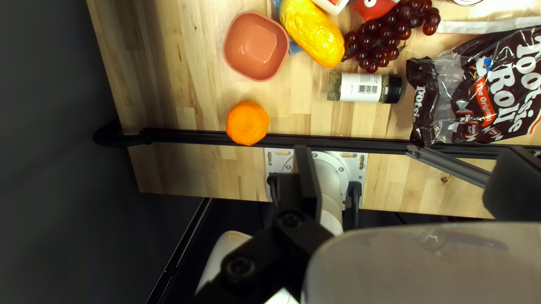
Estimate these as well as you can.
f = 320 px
From the lens, the spot at (x=68, y=10) is about 53 cm away.
The spot at (x=376, y=158) lies at roughly 58 cm from the camera.
From the viewpoint of this photo, the spot at (x=440, y=190) is 59 cm away.
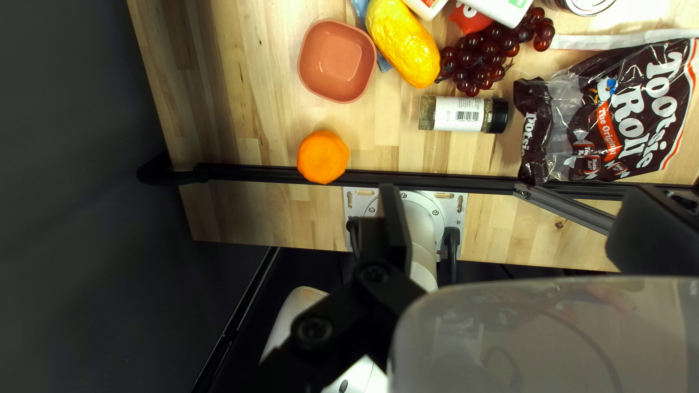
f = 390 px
From the lens, the spot at (x=311, y=239) is about 67 cm away.
The spot at (x=6, y=108) lies at roughly 41 cm from the camera.
From the viewpoint of this photo, the spot at (x=306, y=278) is 104 cm away.
